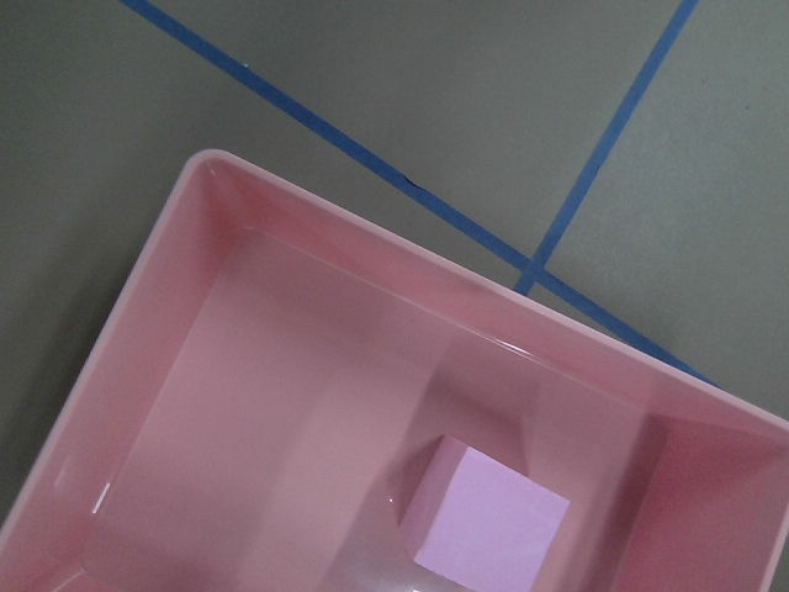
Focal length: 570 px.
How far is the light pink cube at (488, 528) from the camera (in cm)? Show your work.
True span ≈ 7.7 cm
Edges: (418, 492), (544, 557)
Span in the image = √((544 − 418)² + (557 − 492)²) = 142 px
Distance = focal length × true span ÷ span in the image = 570 × 7.7 ÷ 142 = 30.9 cm
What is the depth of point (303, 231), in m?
0.313
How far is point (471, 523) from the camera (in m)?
0.294
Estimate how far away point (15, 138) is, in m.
0.348
